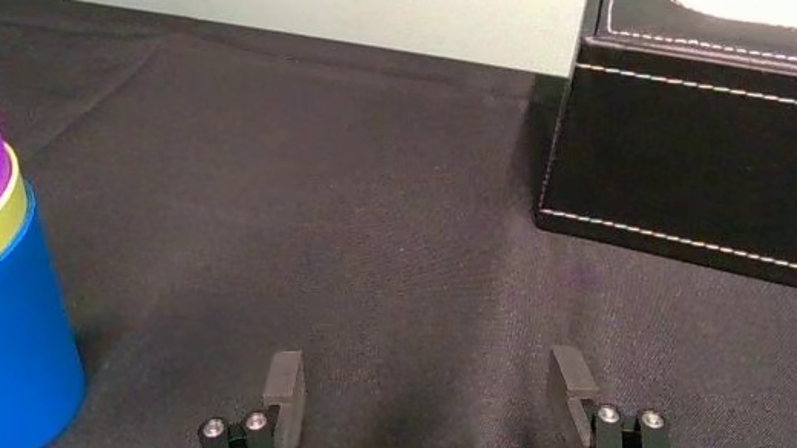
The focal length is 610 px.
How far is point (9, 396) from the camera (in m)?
0.170
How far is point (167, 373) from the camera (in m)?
0.217
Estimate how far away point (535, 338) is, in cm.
23.2
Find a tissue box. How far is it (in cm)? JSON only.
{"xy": [713, 141], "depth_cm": 22.7}
